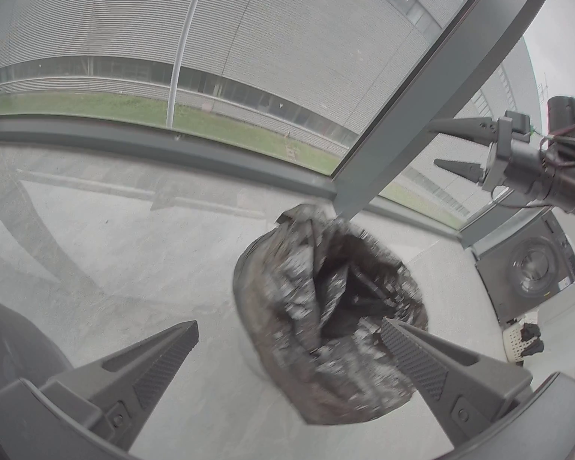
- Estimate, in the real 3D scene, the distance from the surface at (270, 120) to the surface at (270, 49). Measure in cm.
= 19.3
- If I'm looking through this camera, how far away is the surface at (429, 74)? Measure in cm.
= 35.5
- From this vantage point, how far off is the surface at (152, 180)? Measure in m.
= 0.426
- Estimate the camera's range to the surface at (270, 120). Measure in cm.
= 51.2
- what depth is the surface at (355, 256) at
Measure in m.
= 0.287
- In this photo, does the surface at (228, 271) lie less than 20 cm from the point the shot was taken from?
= no
